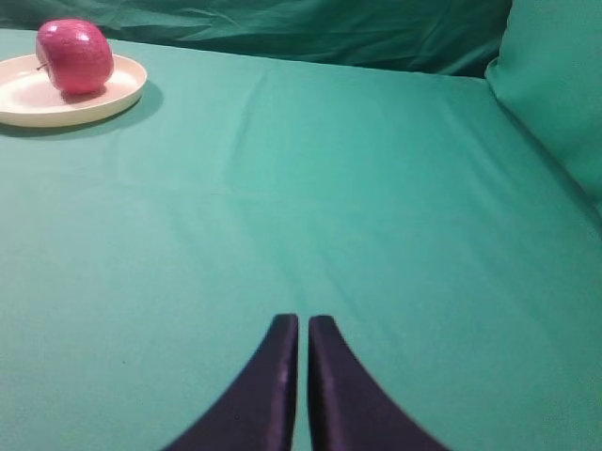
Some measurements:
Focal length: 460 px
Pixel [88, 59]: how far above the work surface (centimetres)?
5.2
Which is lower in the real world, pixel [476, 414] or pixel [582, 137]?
pixel [476, 414]
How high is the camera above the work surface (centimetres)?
23.1
